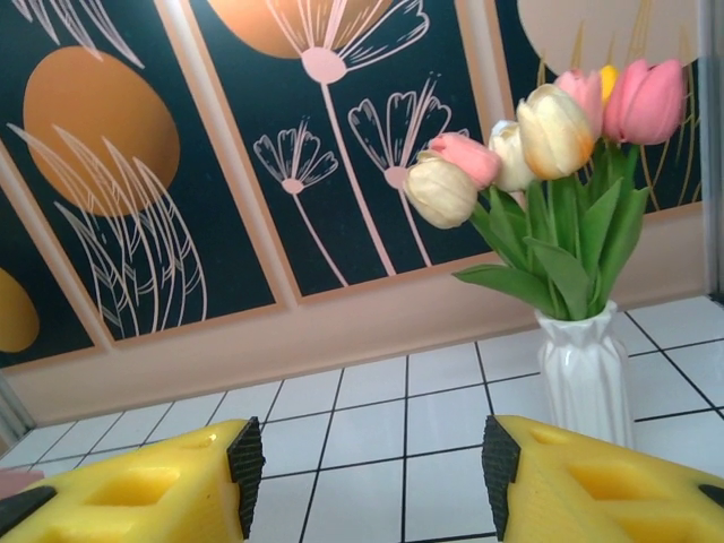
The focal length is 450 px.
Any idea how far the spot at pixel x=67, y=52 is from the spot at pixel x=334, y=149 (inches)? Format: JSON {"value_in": 14.8}
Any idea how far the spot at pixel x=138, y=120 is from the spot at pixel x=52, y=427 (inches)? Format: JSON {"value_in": 22.5}
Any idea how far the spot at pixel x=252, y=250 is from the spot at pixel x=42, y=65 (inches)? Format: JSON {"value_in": 14.6}
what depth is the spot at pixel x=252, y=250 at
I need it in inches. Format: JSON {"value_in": 26.3}
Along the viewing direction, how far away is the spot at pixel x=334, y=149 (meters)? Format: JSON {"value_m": 0.597}
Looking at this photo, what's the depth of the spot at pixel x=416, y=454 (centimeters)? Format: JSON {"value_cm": 47.7}
